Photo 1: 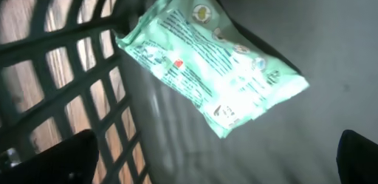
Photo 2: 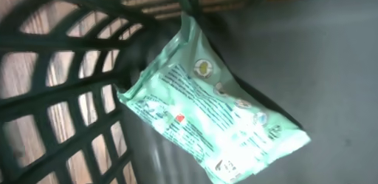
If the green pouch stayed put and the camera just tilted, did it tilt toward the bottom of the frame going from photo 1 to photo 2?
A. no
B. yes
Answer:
A
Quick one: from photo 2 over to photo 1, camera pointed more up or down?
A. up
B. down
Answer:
B
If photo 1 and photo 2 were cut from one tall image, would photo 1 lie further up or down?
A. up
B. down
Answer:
B
